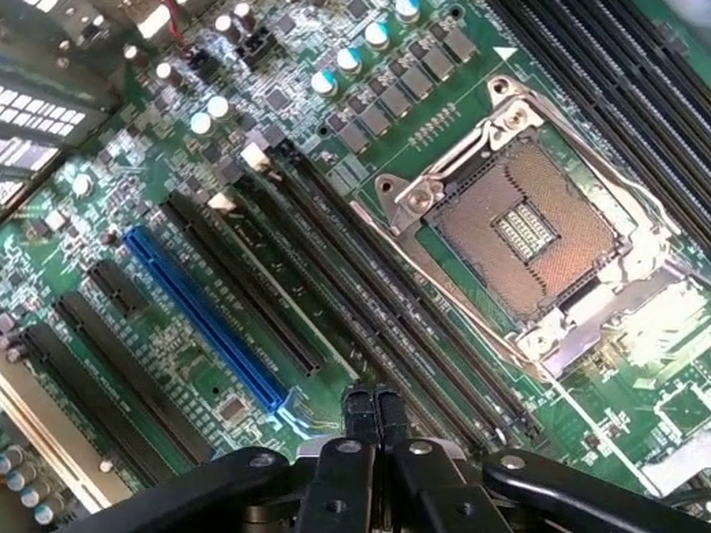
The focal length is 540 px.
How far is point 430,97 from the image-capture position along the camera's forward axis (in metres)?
0.20

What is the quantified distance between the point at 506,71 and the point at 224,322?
14.5 centimetres

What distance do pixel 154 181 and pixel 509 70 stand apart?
14.5cm

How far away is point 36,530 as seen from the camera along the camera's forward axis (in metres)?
0.22

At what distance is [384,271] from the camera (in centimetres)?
20.8

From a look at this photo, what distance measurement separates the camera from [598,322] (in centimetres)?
19.7

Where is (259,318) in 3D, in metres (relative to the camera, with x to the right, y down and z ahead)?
(-0.037, 0.020, 0.204)

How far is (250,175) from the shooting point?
19.9 cm

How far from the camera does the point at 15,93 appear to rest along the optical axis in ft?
0.52

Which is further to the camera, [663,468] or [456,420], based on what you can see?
[456,420]

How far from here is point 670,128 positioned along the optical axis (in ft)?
0.66

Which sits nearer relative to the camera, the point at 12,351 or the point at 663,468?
the point at 663,468

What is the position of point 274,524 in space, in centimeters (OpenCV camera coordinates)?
(-1.5, 4.8, 9.9)

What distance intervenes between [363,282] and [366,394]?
64 millimetres

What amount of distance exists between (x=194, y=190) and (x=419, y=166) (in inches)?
3.52

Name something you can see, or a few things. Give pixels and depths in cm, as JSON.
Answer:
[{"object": "open processor socket", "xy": [517, 228], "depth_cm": 20.6}]

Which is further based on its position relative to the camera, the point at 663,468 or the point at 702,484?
the point at 702,484

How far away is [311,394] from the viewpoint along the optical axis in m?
0.22
